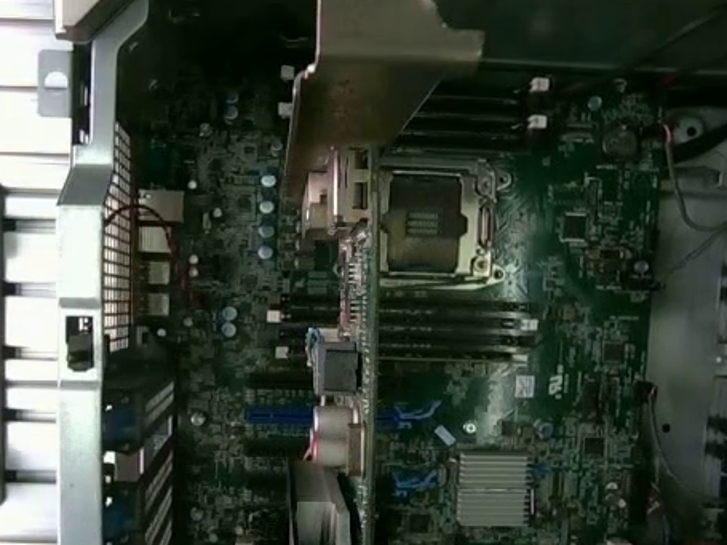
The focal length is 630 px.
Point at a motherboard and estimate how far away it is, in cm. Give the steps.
Location: (489, 291)
Opposite edges: (150, 325), (647, 327)
Apparent size = sqrt((647 - 150)^2 + (327 - 325)^2) = 497 px
True size: about 30.0 cm
Distance from the camera = focal length * true size / apparent size = 630 * 30.0 / 497 = 38.0 cm
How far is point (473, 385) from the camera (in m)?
0.383
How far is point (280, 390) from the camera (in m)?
0.380
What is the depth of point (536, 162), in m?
0.372
